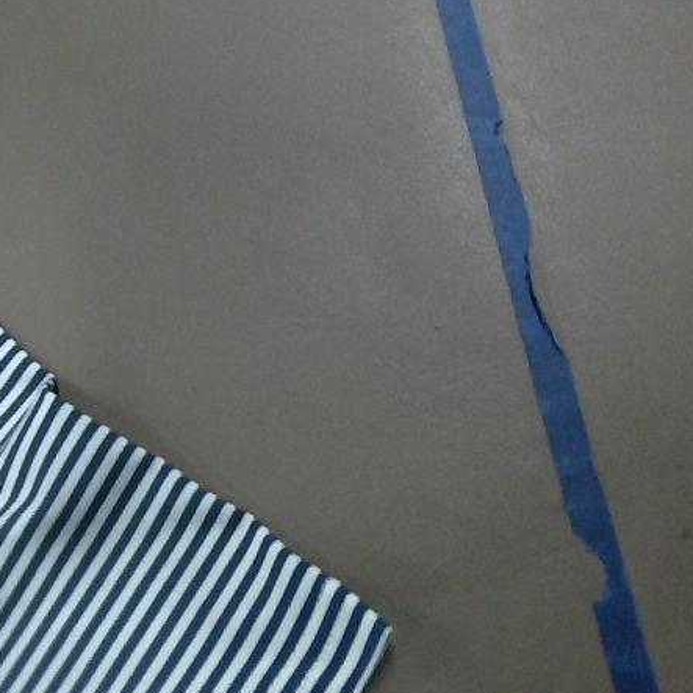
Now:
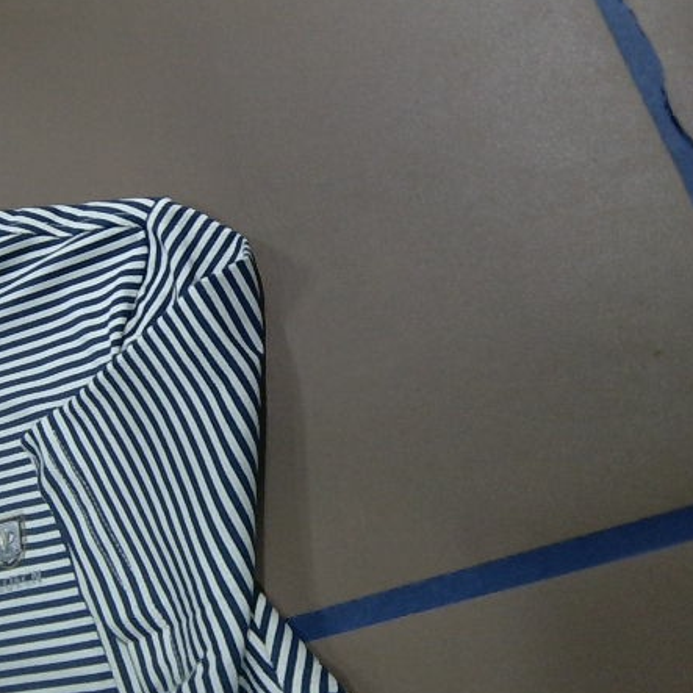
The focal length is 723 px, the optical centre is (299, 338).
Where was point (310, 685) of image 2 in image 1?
out of view
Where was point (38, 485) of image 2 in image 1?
out of view
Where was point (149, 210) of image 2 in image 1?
out of view
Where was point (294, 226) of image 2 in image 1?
[70, 332]
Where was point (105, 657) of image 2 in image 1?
out of view
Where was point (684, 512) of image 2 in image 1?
out of view
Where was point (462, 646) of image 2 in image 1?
out of view
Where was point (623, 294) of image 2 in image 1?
[440, 508]
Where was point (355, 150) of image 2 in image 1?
[159, 252]
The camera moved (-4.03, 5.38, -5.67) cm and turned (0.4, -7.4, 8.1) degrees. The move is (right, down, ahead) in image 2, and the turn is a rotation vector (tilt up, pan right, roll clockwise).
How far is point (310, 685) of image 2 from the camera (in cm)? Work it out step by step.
Same point in image 1: out of view, so can't triangulate
Depth by eye ≈ 25.0 cm
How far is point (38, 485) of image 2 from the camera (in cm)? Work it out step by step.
Same point in image 1: out of view, so can't triangulate
Depth by eye ≈ 31.4 cm
